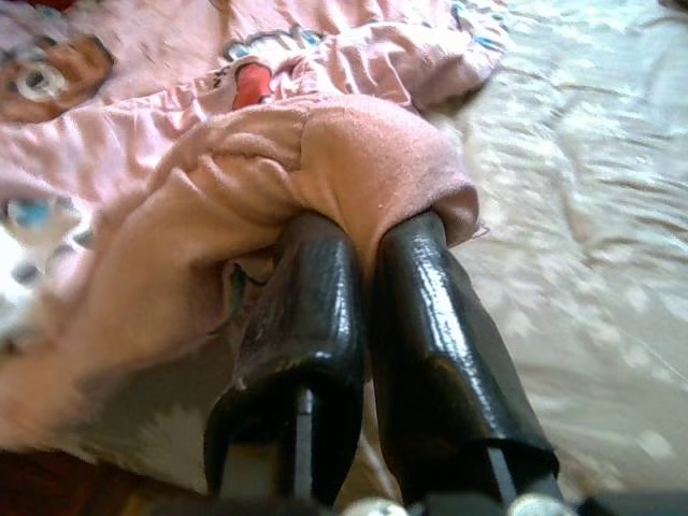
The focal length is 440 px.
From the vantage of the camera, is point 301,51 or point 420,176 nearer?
point 420,176

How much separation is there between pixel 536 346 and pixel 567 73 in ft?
1.64

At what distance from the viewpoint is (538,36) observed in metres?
0.73

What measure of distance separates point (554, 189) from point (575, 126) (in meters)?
0.14

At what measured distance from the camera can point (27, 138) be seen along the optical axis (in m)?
0.45

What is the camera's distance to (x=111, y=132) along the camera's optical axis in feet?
1.54

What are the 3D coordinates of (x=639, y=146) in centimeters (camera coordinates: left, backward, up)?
(-40.1, -56.8, 14.3)

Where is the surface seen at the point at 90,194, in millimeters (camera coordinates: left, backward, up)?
(253, -431, 60)

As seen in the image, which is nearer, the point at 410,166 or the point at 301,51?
the point at 410,166

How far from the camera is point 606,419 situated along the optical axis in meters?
0.35

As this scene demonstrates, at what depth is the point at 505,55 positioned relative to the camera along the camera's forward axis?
0.69 meters

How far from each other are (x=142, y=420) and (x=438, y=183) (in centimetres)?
37.4

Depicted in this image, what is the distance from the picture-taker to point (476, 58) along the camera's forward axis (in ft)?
2.19

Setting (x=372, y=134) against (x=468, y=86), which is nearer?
(x=372, y=134)

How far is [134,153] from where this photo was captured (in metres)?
0.46

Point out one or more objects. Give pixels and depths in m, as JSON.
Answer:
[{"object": "pale sheet", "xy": [579, 237], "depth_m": 0.466}, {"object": "pink blanket", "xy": [355, 161], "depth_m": 0.083}]

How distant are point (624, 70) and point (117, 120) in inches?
29.41

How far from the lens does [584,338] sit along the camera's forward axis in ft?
1.29
